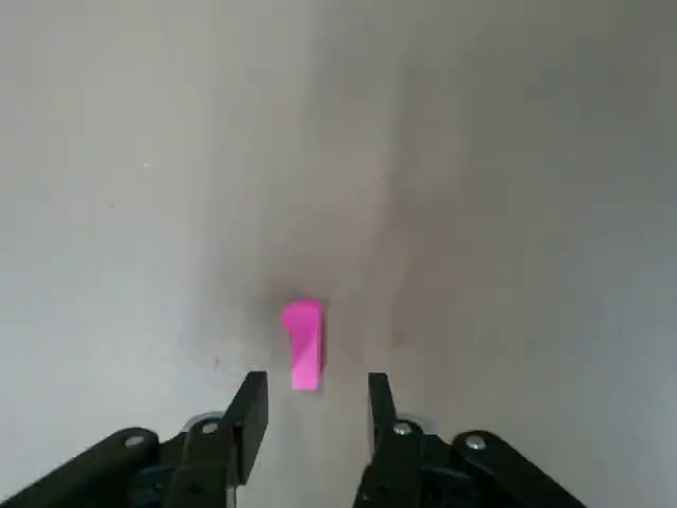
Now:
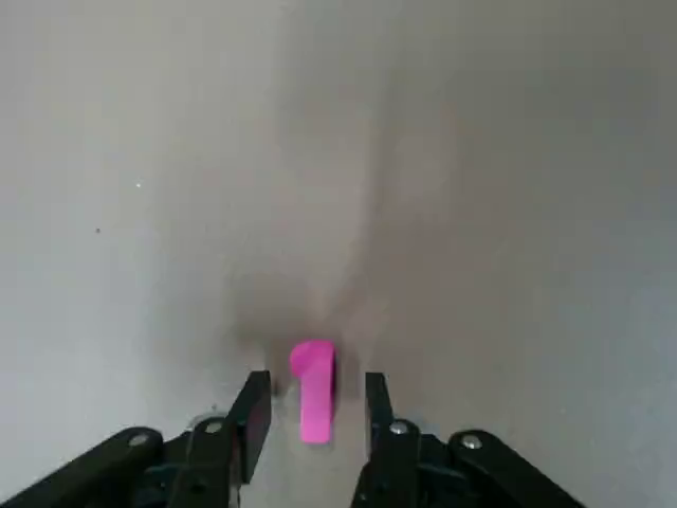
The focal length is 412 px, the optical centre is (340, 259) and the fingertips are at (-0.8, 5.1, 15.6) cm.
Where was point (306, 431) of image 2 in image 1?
[296, 379]
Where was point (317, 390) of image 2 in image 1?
[306, 342]
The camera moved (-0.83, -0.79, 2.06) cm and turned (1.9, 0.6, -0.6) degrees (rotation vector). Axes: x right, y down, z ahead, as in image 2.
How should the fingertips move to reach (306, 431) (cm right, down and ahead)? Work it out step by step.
In image 1: (296, 379)
Lens distortion: small
Without the rotation = (296, 379) rotated by (-1.9, -0.6, 0.6) degrees = (290, 394)
Parallax in y = 394 - 431 = -37 px
Pixels from centre = 394 - 259 = 135 px
Depth = (focal length * move down - pixels from centre * move ahead) / parallax = (412 * (-0.79) - 135 * 2.06) / (-37) = (-325.48 - 278.1) / (-37) = -603.58 / (-37) = 16.3 cm
Right of the camera = (x - centre x) * depth / focal length = (306 - 340) * 16.3 / 412 = -1.3 cm
Down from the camera = (y - centre y) * depth / focal length = (431 - 259) * 16.3 / 412 = 6.8 cm
From the fingertips = (right, down, depth) - fingertips = (-1.3, 6.8, 16.3) - (-0.8, 5.1, 15.6) = (-0.5, 1.7, 0.7) cm
Between the fingers? no
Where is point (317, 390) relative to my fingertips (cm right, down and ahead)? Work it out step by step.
In image 1: (306, 342)
Lens distortion: small
Without the rotation = (306, 342) rotated by (-1.9, -0.6, 0.6) degrees = (300, 356)
Parallax in y = 356 - 390 = -34 px
Pixels from centre = 356 - 259 = 97 px
Depth = (focal length * move down - pixels from centre * move ahead) / parallax = (412 * (-0.79) - 97 * 2.06) / (-34) = (-325.48 - 199.82) / (-34) = -525.3 / (-34) = 15.4 cm
Right of the camera = (x - centre x) * depth / focal length = (317 - 340) * 15.4 / 412 = -0.9 cm
Down from the camera = (y - centre y) * depth / focal length = (390 - 259) * 15.4 / 412 = 4.9 cm
From the fingertips = (right, down, depth) - fingertips = (-0.9, 4.9, 15.4) - (-0.8, 5.1, 15.6) = (-0.1, -0.2, -0.2) cm
Between the fingers? yes
